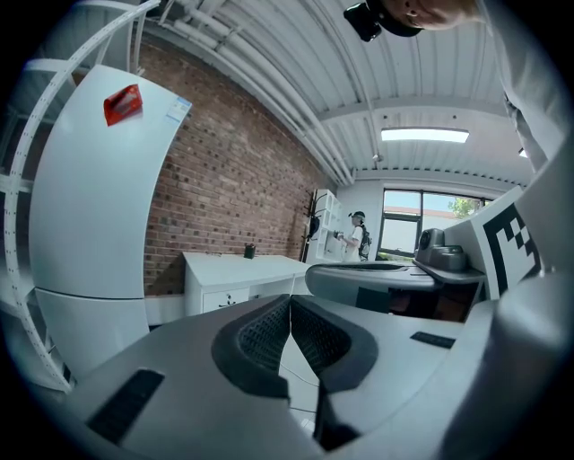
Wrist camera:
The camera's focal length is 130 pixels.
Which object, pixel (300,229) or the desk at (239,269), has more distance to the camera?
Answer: Pixel (300,229) is more distant.
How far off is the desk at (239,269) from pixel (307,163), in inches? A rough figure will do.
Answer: About 78 in.
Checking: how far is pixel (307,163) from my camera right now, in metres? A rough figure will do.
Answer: 2.17 m or so.
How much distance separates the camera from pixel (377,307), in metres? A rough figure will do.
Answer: I'd estimate 0.07 m.
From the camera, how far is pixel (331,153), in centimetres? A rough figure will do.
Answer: 224 cm, roughly.
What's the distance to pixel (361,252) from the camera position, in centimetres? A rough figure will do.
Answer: Its depth is about 201 cm.
